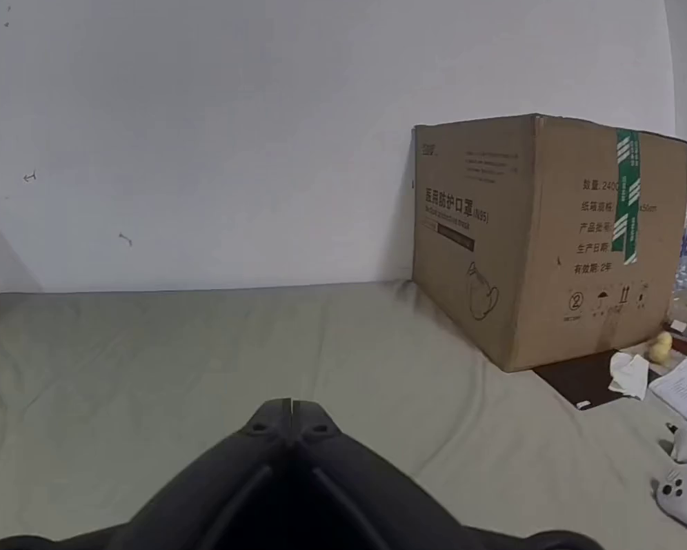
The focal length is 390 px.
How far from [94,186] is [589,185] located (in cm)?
128.9

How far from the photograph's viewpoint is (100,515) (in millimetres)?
362

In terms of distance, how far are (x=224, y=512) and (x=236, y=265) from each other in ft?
3.819

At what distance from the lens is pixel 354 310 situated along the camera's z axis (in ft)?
3.357

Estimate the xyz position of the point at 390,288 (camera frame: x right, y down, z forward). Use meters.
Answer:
(0.145, 0.043, 1.198)

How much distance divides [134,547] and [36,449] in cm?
61.2

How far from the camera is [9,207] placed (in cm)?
95.9

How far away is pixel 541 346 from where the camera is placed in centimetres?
74.1

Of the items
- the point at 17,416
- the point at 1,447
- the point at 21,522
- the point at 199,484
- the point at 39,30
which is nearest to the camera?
the point at 199,484

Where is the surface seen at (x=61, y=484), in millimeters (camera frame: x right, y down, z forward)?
(-364, 296, 388)

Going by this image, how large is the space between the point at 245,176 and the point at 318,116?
28.2cm

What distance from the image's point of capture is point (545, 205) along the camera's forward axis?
2.120ft

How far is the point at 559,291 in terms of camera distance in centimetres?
70.7

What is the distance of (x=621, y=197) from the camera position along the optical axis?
67.5 centimetres

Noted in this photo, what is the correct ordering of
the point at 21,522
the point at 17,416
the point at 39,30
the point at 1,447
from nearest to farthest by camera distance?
the point at 21,522 → the point at 1,447 → the point at 17,416 → the point at 39,30

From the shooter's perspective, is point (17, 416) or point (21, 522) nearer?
point (21, 522)

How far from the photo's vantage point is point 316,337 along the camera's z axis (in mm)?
878

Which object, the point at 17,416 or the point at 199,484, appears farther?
the point at 17,416

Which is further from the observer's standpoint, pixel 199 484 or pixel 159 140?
pixel 159 140

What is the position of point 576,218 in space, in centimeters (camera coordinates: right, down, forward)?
(44.6, -9.7, 66.6)

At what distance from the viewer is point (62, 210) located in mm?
1011

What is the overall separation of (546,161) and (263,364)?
0.652 metres

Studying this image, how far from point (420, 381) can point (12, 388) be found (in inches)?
30.98
